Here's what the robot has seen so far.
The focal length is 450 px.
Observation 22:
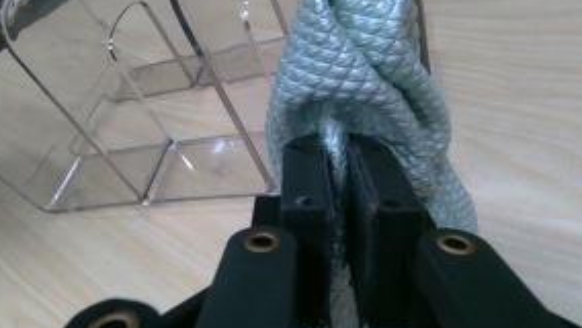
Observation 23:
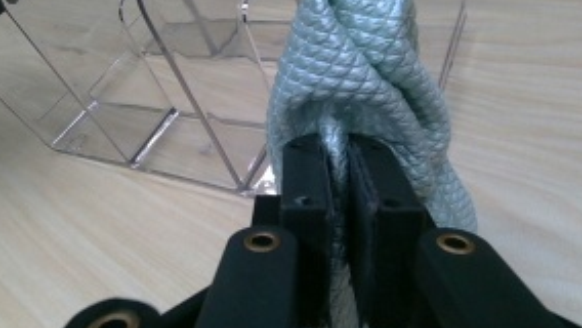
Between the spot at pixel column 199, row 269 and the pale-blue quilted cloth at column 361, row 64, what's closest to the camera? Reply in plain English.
The pale-blue quilted cloth at column 361, row 64 is nearer the lens.

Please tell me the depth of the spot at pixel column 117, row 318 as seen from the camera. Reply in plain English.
The depth is 5.7 cm.

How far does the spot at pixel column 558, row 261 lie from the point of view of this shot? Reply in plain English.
Depth: 16.9 cm.

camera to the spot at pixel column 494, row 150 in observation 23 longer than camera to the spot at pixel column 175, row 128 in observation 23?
No

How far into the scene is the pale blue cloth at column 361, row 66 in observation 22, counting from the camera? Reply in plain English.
Its depth is about 9.1 cm.

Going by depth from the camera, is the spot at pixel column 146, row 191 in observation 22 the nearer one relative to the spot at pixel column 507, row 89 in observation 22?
No

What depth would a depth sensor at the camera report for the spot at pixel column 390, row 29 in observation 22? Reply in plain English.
The camera is 9.4 cm from the spot at pixel column 390, row 29 in observation 22.

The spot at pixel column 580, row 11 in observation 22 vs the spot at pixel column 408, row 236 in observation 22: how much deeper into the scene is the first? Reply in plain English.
The gap is 17.4 cm.

